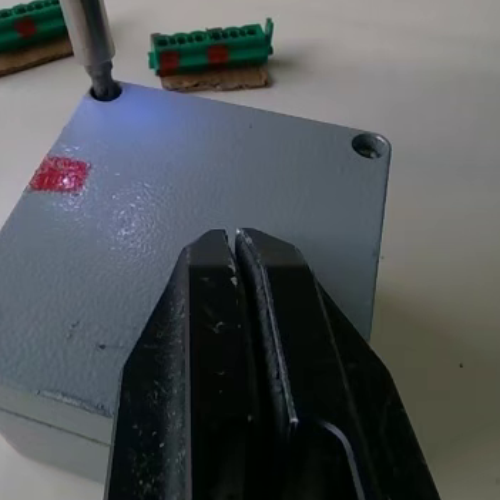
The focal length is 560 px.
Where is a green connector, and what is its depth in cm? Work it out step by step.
Pixel: (202, 50)
Edges: (149, 56), (270, 41)
Span in the image = √((270 - 149)² + (56 - 41)²) = 122 px
True span ≈ 4.8 cm
Depth = focal length × true span / span in the image = 560 × 4.8 / 122 = 22.0 cm
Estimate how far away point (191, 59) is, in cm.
21.3
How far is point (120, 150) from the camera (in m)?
0.12
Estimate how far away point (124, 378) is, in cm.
6.6
